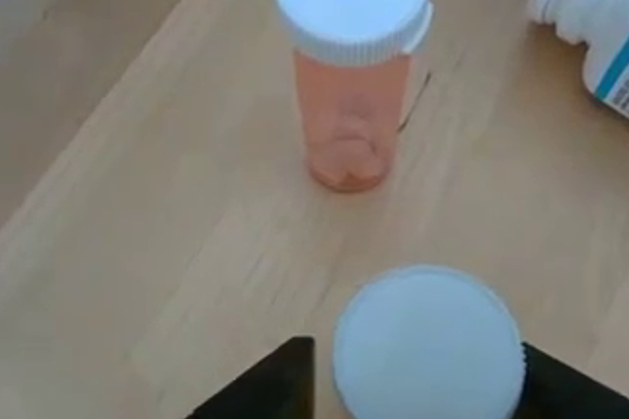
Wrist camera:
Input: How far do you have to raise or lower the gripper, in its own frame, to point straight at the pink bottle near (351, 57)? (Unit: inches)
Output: up 2
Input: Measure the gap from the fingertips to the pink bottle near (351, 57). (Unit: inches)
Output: 2
